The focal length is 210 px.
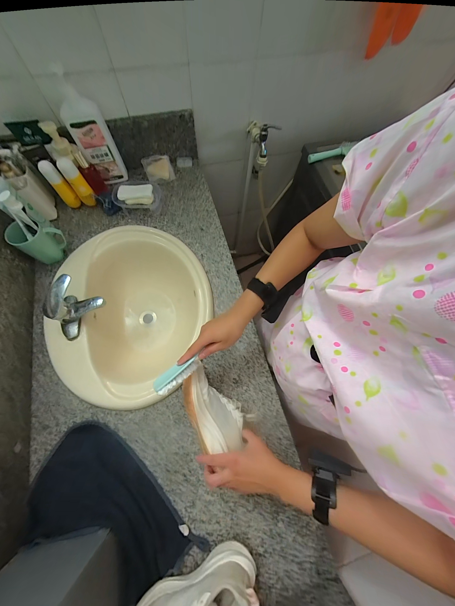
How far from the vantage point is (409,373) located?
21.5 cm

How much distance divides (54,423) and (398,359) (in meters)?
0.693

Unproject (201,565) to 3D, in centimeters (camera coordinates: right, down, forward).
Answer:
(-5.1, 51.8, 42.4)

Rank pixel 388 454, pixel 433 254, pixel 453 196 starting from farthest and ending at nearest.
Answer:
pixel 388 454 > pixel 433 254 > pixel 453 196

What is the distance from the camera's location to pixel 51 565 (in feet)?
1.265

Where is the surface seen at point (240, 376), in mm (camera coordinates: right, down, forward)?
(35, 192, 560)

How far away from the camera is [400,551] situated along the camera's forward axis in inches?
10.62

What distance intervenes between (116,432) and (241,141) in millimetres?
981

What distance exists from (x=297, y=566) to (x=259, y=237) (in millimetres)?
1338

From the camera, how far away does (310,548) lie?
444 mm

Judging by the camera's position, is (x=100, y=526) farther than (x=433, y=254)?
Yes

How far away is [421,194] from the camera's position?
0.599 feet

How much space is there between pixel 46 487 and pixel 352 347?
66.8 centimetres

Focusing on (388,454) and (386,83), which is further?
(386,83)

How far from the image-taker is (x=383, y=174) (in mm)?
217

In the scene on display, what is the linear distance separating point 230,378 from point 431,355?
0.430 metres

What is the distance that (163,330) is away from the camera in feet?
2.357

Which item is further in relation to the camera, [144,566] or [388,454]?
[144,566]

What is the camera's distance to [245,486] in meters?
0.393

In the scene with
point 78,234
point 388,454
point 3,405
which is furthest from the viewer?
point 78,234

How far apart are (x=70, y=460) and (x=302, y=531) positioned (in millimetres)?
527

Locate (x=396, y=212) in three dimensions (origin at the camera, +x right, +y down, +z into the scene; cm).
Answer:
(15.9, -8.5, 20.3)

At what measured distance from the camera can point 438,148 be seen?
16.9cm
